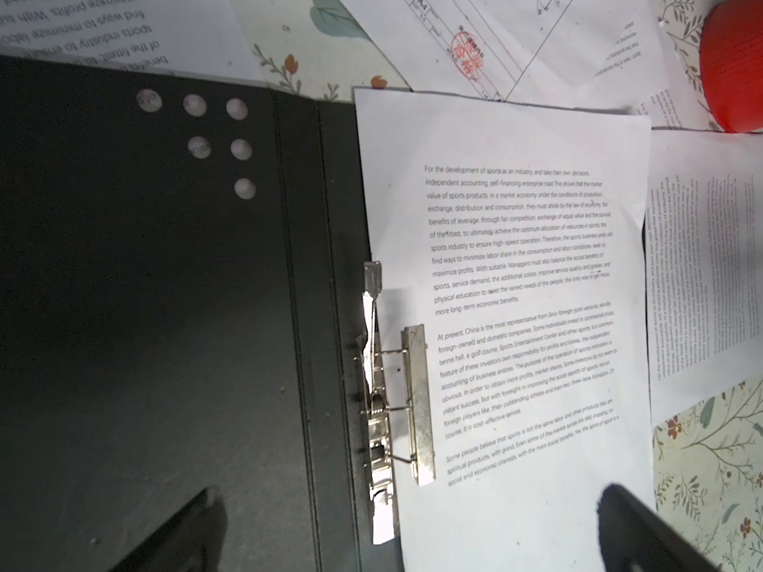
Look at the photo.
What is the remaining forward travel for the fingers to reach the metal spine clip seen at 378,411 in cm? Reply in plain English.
The axial distance from the jaws to the metal spine clip seen at 378,411 is 7.9cm.

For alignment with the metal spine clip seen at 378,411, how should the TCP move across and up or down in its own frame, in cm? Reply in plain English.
The alignment correction needed for the metal spine clip seen at 378,411 in the gripper's own frame is 1.4cm left and 4.4cm down.

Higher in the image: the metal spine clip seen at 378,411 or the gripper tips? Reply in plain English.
The metal spine clip seen at 378,411 is higher in the image.

